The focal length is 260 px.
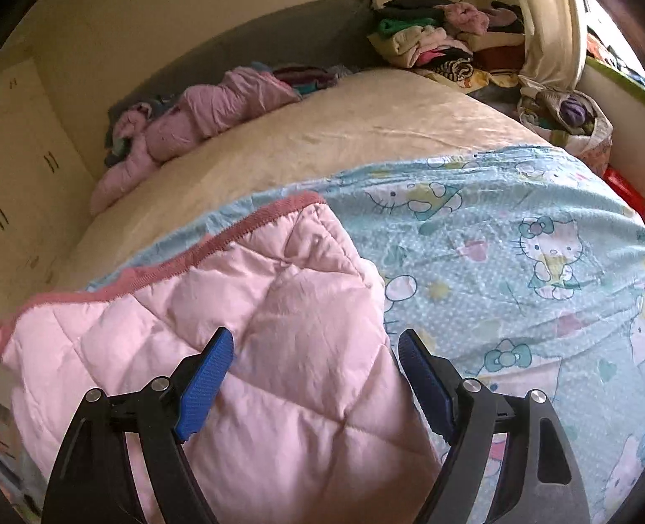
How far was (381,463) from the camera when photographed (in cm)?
8.6

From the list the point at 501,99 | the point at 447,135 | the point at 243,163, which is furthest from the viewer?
the point at 501,99

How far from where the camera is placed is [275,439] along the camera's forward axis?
10.2 cm

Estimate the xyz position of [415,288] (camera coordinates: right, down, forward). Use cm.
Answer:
(8.0, 2.3, 21.1)

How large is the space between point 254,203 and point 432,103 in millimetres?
531

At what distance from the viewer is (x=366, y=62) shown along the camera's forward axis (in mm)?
1234

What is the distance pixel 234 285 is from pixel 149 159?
1.296m

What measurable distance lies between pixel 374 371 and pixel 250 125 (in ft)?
3.337

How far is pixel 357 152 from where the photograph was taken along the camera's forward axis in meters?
0.432

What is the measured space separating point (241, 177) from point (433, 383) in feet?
1.733

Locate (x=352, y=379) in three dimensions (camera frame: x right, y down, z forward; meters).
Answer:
(0.015, 0.056, 0.114)

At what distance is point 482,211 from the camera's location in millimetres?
238

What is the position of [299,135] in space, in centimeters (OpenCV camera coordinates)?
(-5.6, -31.5, 58.6)

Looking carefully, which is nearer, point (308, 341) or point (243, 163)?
point (308, 341)

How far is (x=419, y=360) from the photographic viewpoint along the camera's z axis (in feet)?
0.295

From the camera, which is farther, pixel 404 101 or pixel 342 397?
pixel 404 101

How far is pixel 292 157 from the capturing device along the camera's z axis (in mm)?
495

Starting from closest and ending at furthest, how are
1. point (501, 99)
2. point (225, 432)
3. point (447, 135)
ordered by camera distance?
point (225, 432) → point (447, 135) → point (501, 99)

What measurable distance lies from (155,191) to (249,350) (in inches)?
34.60

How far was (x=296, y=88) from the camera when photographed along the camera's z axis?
0.958 metres

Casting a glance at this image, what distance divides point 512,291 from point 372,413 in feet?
0.530

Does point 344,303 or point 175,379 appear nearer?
point 175,379

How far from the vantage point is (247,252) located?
19.0 cm
